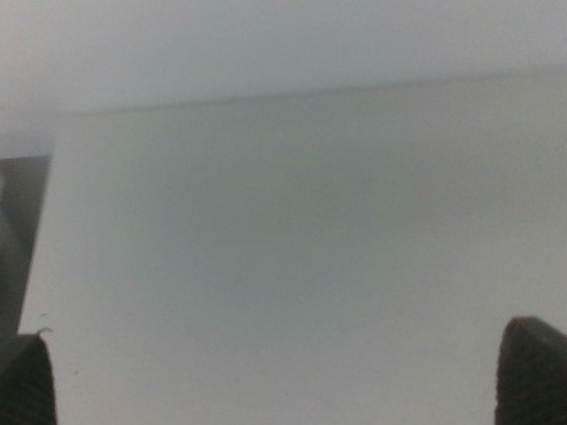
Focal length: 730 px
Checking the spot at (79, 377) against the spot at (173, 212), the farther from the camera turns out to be the spot at (173, 212).
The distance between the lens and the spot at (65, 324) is 57.4cm.
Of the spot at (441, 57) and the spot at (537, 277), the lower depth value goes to the spot at (537, 277).
